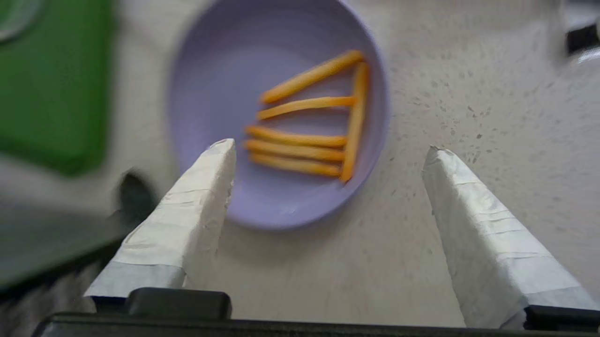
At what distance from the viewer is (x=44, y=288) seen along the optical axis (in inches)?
8.95

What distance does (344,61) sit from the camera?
240 millimetres

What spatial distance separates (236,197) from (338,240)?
10.2 centimetres

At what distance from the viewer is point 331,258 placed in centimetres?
27.5

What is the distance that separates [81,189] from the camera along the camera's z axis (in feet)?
1.178

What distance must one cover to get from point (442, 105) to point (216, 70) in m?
0.194

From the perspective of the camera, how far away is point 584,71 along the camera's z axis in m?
0.198

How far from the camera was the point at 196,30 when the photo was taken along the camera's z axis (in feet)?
0.849

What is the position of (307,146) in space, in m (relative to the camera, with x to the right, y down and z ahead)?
(0.006, -0.020, 0.263)

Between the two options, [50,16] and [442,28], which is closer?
[442,28]

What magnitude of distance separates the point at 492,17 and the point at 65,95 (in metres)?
0.414

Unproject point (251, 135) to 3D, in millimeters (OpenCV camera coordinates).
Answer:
(-46, -32, 281)

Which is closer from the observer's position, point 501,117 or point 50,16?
point 501,117

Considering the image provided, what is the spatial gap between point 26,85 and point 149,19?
17.4cm

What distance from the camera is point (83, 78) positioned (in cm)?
32.2

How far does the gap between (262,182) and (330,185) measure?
64mm

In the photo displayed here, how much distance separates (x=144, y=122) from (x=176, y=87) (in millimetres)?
77

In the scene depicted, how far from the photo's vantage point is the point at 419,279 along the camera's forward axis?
25.5 cm

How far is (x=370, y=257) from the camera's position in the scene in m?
0.264

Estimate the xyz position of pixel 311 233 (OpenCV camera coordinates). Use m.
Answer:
(0.010, 0.059, 0.277)

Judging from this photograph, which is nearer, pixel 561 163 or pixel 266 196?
pixel 561 163
